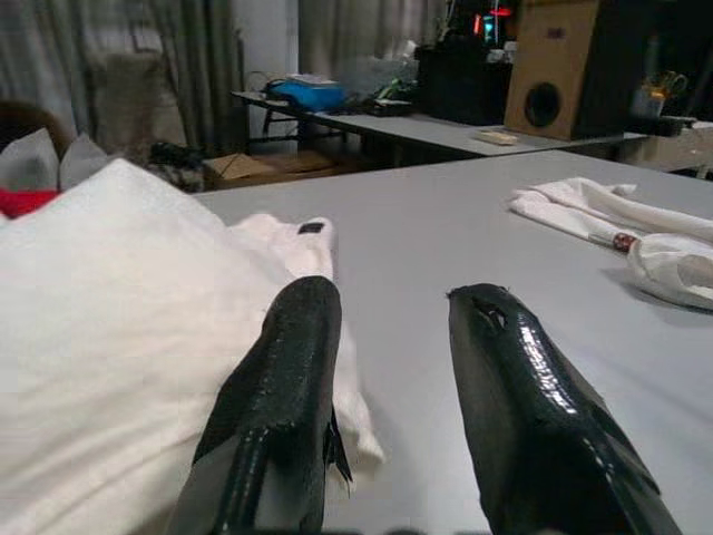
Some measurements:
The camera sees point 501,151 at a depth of 40 inches.
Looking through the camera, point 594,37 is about 42 inches away.
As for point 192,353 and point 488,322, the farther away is point 192,353.
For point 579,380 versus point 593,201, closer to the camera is point 579,380.
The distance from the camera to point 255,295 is 7 inches.
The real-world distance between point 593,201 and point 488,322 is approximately 25 inches.
